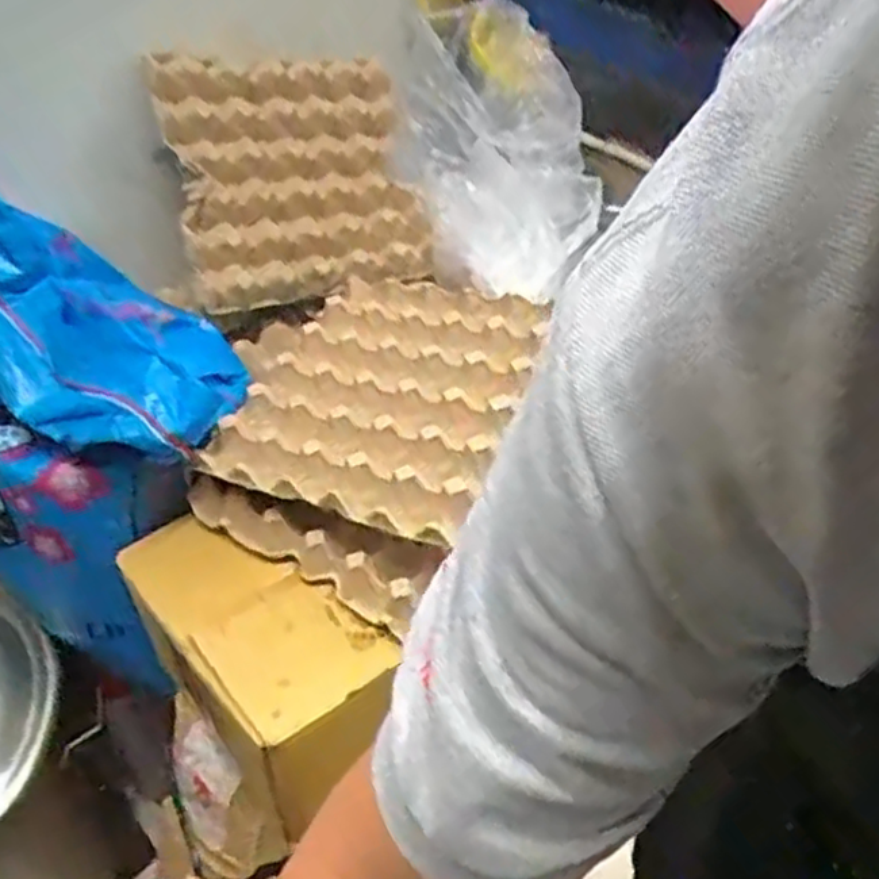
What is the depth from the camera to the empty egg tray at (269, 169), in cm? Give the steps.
Opposite edges: (183, 55), (241, 312)
Actual size across the line of sight ≈ 30.0 cm
Size in pixels = √((241 − 183)² + (312 − 55)²) = 263 px
Focal length ≈ 860 px
Depth = focal length × actual size ÷ size in pixels = 860 × 30.0 ÷ 263 = 98.1 cm
